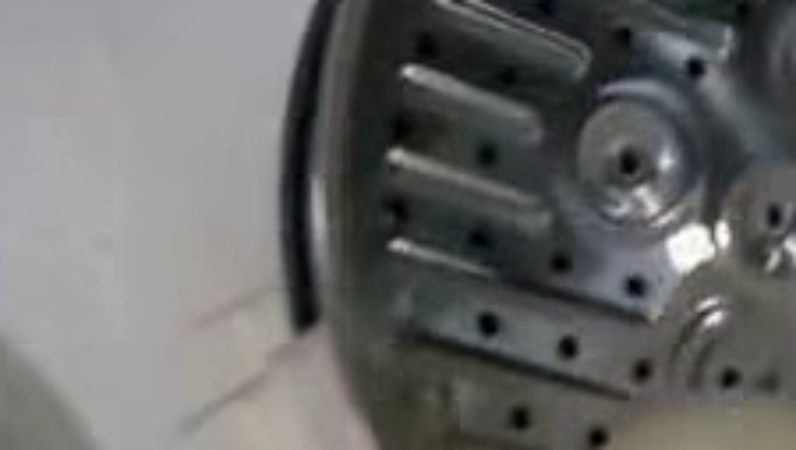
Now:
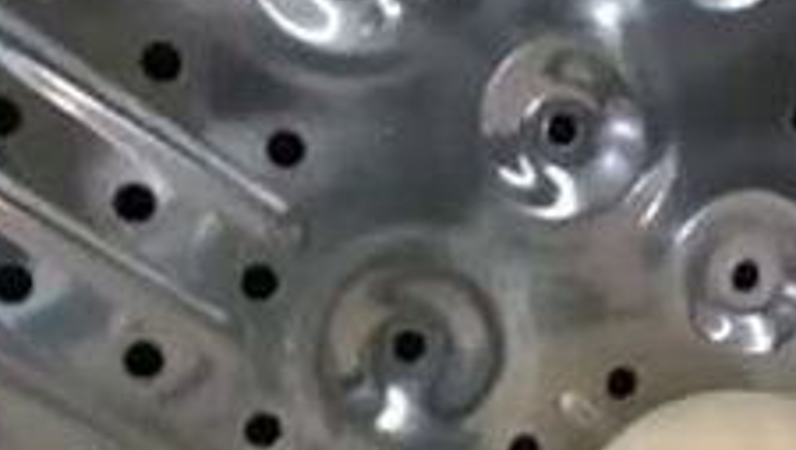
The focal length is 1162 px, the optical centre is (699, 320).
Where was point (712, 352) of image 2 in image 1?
out of view
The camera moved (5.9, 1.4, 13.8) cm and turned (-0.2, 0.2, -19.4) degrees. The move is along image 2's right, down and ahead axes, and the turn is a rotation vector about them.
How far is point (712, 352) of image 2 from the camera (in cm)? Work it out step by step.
Same point in image 1: out of view, so can't triangulate
Estimated depth ≈ 25.3 cm
